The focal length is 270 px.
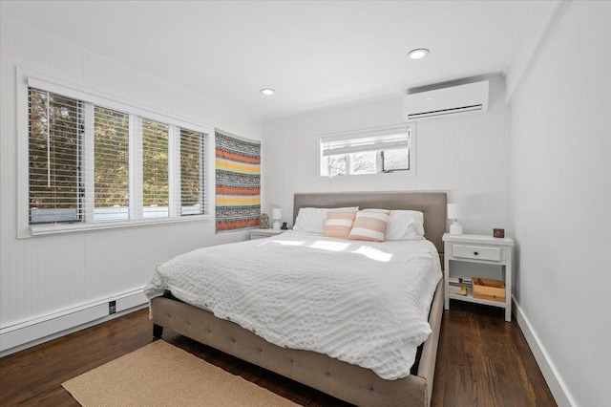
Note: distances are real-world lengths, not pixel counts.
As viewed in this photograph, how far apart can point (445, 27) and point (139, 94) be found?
2.92 meters

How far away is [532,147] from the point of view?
6.81ft

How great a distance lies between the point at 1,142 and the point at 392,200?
144 inches

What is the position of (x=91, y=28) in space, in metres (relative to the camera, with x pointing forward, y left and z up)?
(2.08, 1.67, 1.36)

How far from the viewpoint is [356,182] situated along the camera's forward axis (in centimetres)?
376

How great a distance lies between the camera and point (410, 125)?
339 centimetres

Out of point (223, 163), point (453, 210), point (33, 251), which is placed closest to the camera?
point (33, 251)

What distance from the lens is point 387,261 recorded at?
1.93 meters

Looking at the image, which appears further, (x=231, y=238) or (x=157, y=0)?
(x=231, y=238)

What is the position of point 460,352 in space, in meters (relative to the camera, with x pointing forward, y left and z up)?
(1.97, -1.14, -1.09)

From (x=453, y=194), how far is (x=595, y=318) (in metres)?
2.20

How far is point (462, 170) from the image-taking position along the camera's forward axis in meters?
3.11

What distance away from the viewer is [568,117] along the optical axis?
4.68 feet

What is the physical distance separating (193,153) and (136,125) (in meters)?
0.74

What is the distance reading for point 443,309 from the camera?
8.93 ft

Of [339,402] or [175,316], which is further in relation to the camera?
[175,316]

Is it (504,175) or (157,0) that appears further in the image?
(504,175)

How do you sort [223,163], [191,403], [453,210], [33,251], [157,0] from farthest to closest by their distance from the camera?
[223,163] → [453,210] → [33,251] → [157,0] → [191,403]

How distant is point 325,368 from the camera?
138 centimetres

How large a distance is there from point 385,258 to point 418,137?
6.51ft

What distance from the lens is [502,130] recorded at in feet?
9.61

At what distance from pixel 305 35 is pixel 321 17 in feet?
0.77

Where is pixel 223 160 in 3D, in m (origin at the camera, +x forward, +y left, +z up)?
(3.79, 1.16, 0.62)
